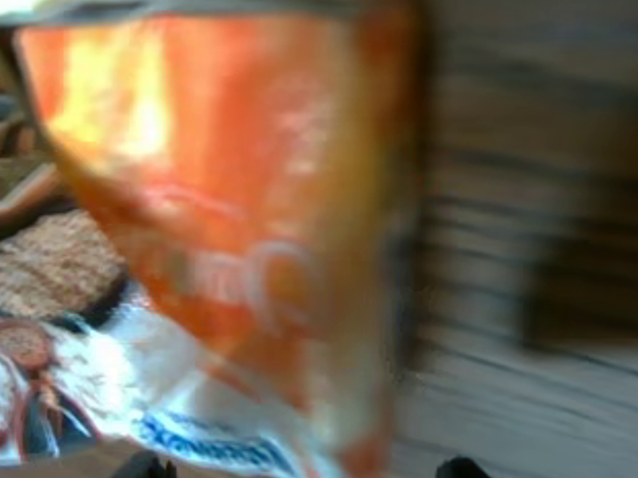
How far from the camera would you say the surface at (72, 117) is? 0.092 meters
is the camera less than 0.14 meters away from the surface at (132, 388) yes
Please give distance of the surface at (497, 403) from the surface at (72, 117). 0.081 meters
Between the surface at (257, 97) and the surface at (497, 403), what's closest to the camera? the surface at (257, 97)
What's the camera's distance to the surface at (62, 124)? 0.093 meters
